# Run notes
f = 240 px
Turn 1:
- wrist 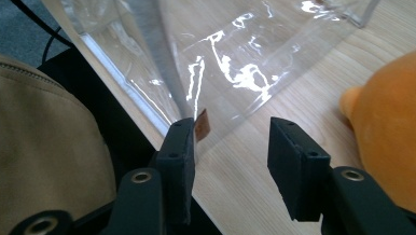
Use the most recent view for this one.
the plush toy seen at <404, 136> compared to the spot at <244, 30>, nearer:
the plush toy seen at <404, 136>
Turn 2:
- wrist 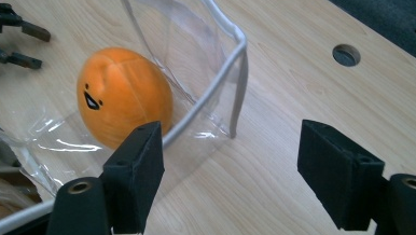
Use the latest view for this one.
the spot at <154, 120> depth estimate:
10.7 inches
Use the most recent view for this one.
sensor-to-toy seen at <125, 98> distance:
9.8 inches
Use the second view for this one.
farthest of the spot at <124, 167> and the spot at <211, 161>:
the spot at <211, 161>
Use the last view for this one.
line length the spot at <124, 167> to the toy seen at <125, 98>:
7.8 inches
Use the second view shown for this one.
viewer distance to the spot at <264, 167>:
13.2 inches
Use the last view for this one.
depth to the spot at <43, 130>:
14.3 inches
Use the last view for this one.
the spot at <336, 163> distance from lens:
3.0 inches
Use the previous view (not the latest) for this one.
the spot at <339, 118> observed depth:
8.5 inches
